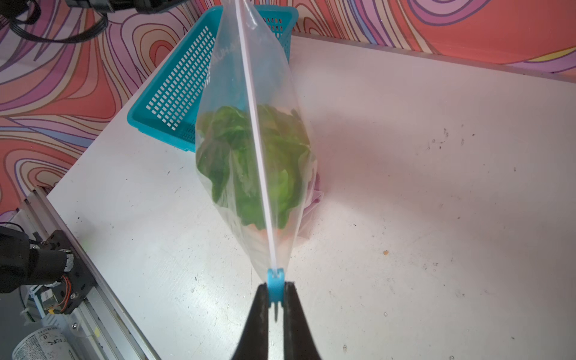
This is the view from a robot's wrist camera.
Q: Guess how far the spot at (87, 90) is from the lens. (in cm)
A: 60.1 centimetres
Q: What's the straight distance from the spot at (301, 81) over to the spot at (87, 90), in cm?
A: 63.2 centimetres
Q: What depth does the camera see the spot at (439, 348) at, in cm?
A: 25.0 centimetres
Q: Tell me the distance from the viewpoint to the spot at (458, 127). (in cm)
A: 34.8 centimetres
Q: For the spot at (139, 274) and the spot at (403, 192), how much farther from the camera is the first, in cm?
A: 6.5 centimetres
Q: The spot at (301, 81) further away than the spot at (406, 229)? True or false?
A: True
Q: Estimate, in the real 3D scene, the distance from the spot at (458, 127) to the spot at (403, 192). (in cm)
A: 15.1 centimetres
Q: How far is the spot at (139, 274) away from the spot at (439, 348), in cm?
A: 49.4 centimetres
